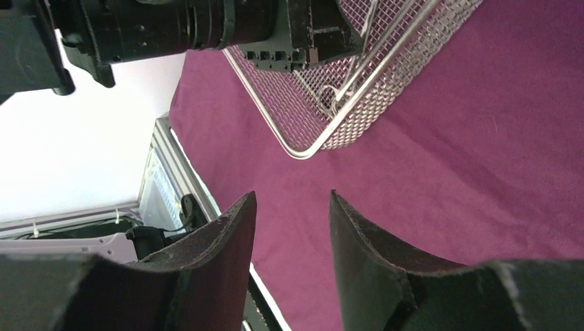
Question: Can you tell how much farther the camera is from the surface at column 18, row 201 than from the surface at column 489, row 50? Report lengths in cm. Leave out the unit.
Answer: 41.1

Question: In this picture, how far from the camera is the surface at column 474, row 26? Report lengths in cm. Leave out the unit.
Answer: 21.1

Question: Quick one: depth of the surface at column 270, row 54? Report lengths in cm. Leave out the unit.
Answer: 20.7

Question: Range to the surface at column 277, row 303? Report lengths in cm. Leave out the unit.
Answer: 40.1

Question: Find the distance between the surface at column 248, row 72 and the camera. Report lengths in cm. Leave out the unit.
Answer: 30.7

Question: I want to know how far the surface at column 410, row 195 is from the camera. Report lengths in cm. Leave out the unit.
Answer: 25.6

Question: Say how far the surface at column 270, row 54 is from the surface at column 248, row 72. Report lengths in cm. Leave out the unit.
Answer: 10.6

